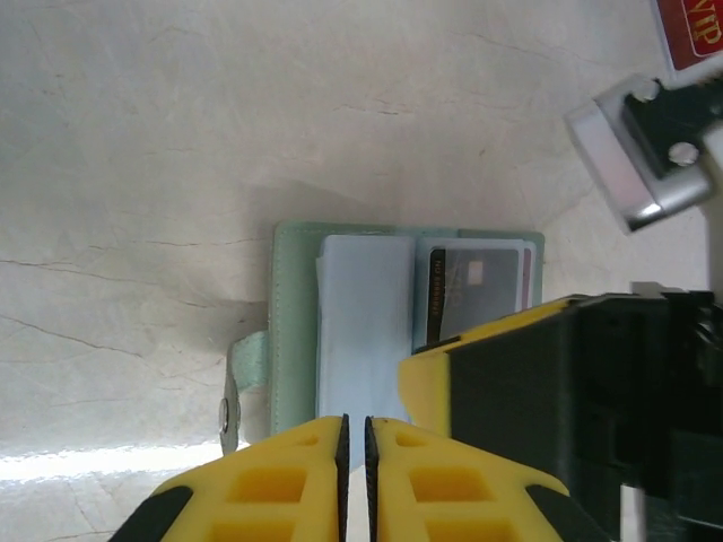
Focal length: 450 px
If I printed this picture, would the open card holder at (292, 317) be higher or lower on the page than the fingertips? Higher.
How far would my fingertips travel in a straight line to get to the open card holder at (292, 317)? Approx. 3.8 inches.
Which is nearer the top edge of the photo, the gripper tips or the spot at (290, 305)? The spot at (290, 305).
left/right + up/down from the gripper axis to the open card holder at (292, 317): 1.1 inches to the left, 1.0 inches down.
